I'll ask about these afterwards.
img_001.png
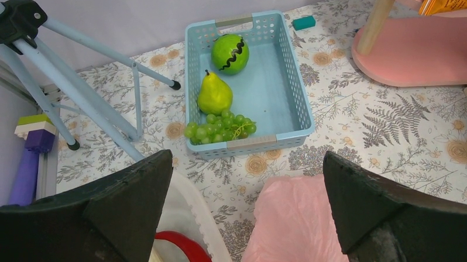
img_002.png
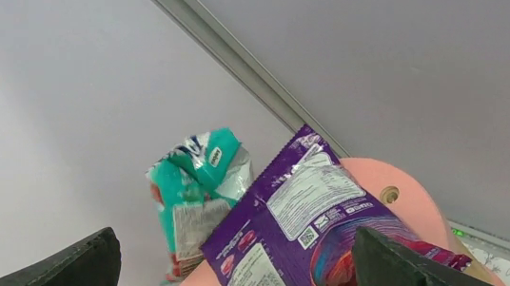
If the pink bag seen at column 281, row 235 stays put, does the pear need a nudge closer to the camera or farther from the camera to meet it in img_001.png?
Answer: Closer.
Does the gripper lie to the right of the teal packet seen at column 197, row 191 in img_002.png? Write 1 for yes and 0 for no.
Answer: 1
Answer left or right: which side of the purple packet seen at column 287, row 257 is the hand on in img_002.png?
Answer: Left.
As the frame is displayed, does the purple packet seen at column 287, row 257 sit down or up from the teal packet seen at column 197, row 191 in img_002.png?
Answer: Down.
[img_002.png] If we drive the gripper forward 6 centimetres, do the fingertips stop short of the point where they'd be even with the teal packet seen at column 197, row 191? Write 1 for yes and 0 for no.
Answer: 1
